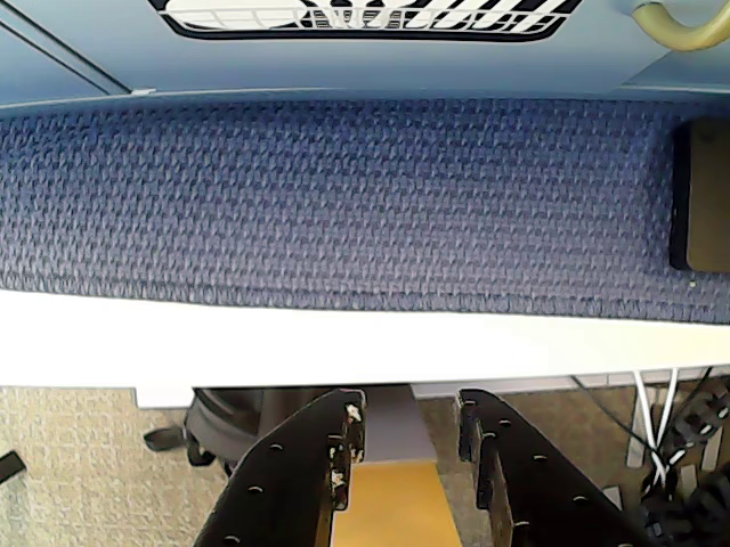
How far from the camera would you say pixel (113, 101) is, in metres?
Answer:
roughly 0.282 metres
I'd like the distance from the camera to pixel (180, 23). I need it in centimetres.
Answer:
roughly 20.4 centimetres
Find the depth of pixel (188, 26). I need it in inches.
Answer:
roughly 8.2 inches
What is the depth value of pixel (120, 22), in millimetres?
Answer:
roughly 201 millimetres
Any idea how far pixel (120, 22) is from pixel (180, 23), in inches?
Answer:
roughly 0.7 inches
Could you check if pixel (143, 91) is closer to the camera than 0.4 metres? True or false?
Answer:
true
